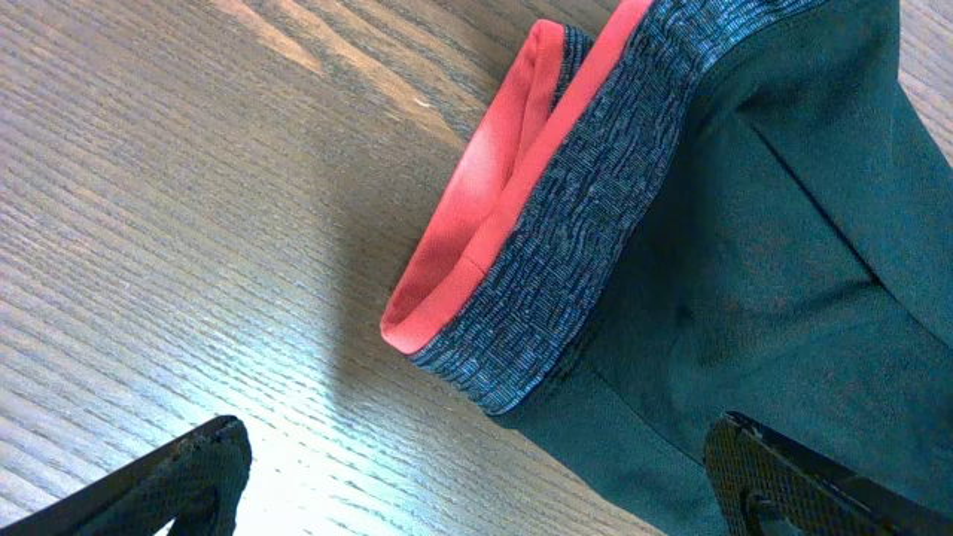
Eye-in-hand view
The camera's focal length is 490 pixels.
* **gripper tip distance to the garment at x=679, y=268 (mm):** 111
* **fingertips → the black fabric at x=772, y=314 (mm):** 134
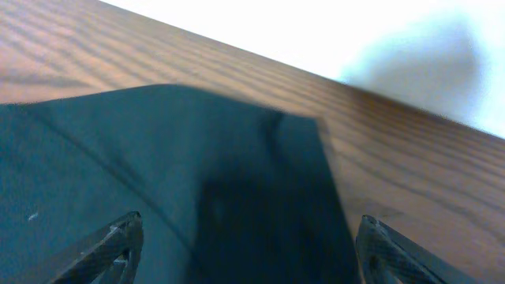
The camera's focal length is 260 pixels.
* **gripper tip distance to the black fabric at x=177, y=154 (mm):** 73
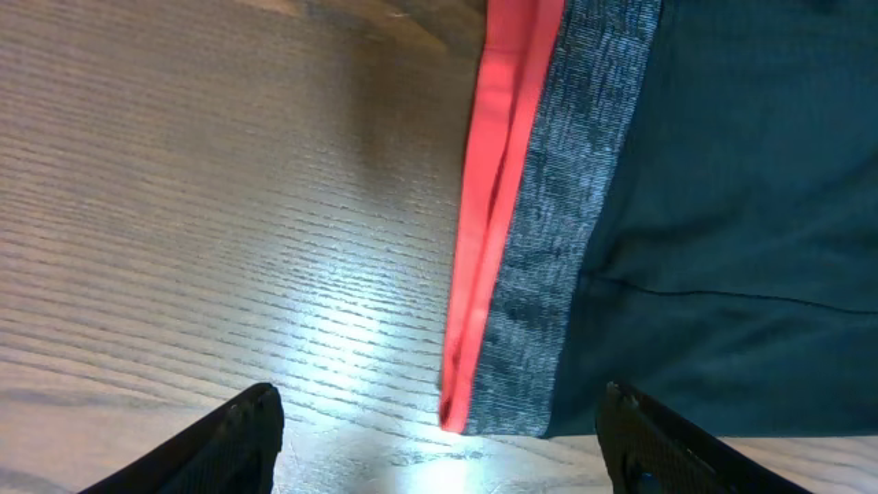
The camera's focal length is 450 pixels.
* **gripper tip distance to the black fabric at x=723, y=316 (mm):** 186
